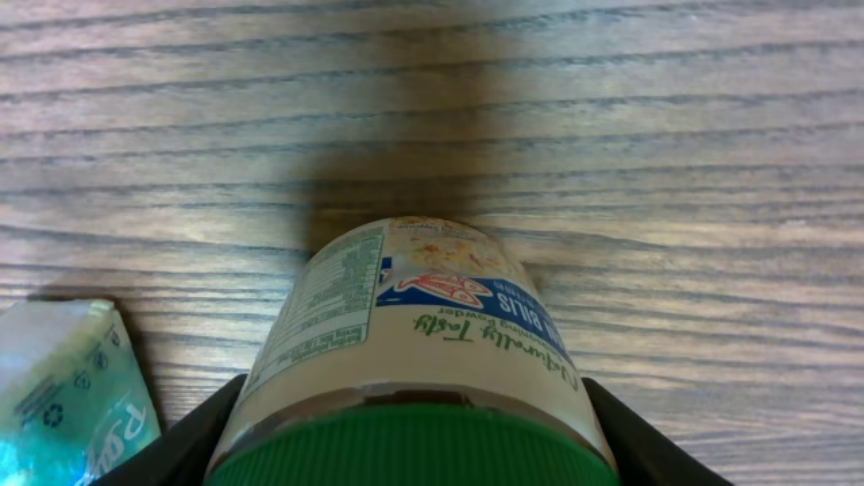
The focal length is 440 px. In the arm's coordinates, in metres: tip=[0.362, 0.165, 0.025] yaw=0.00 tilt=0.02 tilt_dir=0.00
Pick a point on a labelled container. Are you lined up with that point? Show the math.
Labelled container: pixel (412, 389)
Spot straight below the gripper: (425, 319)
Offset right in the image ≈ -0.002 m
Offset up in the image ≈ 0.029 m (as if seen from straight overhead; perspective puts the point's pixel below the landing spot)
Image right, in the arm's axes = (cos(yaw), sin(yaw)) = (cos(0.00), sin(0.00)) = (1.000, 0.000)
Image up, in the arm's axes = (-sin(yaw), cos(yaw)) = (0.000, 1.000)
Move = offset right * image right + offset up * image up = -0.002 * (1.000, 0.000) + 0.029 * (0.000, 1.000) = (-0.002, 0.029) m
New position = tip + move = (0.362, 0.165) + (-0.002, 0.029) = (0.360, 0.194) m
Distance to move = sqrt((-0.002)^2 + 0.029^2) = 0.029 m
Lined up (within 0.02 m)? 0.029 >= 0.02, so no
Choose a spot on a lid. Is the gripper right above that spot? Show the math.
Lid: pixel (415, 444)
Spot straight below the gripper: (425, 319)
Offset right in the image ≈ -0.002 m
Offset up in the image ≈ 0.026 m (as if seen from straight overhead; perspective puts the point's pixel below the landing spot)
Image right, in the arm's axes = (cos(yaw), sin(yaw)) = (cos(0.00), sin(0.00)) = (1.000, 0.000)
Image up, in the arm's axes = (-sin(yaw), cos(yaw)) = (0.000, 1.000)
Move = offset right * image right + offset up * image up = -0.002 * (1.000, 0.000) + 0.026 * (0.000, 1.000) = (-0.002, 0.026) m
New position = tip + move = (0.362, 0.165) + (-0.002, 0.026) = (0.360, 0.191) m
Distance to move = sqrt((-0.002)^2 + 0.026^2) = 0.026 m
Lined up (within 0.02 m)? 0.026 >= 0.02, so no
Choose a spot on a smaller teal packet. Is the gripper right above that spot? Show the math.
Smaller teal packet: pixel (78, 423)
Spot straight below the gripper: (425, 319)
Offset right in the image ≈ -0.080 m
Offset up in the image ≈ -0.010 m
Image right, in the arm's axes = (cos(yaw), sin(yaw)) = (cos(0.00), sin(0.00)) = (1.000, 0.000)
Image up, in the arm's axes = (-sin(yaw), cos(yaw)) = (0.000, 1.000)
Move = offset right * image right + offset up * image up = -0.080 * (1.000, 0.000) + (-0.010) * (0.000, 1.000) = (-0.080, -0.010) m
New position = tip + move = (0.362, 0.165) + (-0.080, -0.010) = (0.282, 0.155) m
Distance to move = sqrt((-0.080)^2 + (-0.010)^2) = 0.081 m
Lined up (within 0.02 m)? 0.081 >= 0.02, so no
